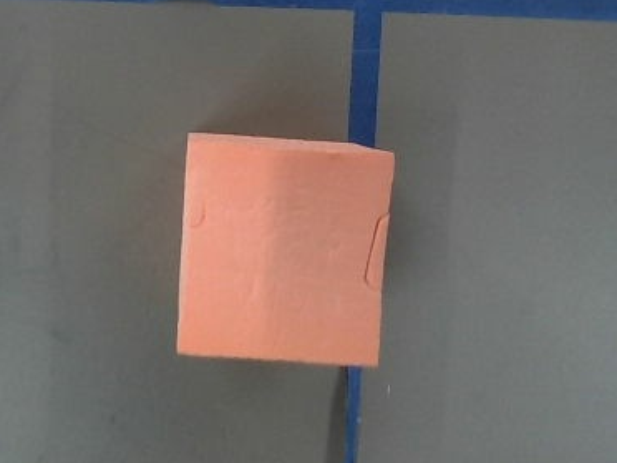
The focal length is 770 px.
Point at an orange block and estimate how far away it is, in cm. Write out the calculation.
Location: (286, 216)
Edge pixels: (182, 243), (383, 256)
Apparent span = √((383 - 182)² + (256 - 243)²) = 201 px
Physical span ≈ 5.7 cm
Distance from the camera = focal length × physical span / apparent span = 770 × 5.7 / 201 = 21.8 cm
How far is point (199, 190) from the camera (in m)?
0.217
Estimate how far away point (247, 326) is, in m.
0.222
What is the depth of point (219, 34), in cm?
26.8
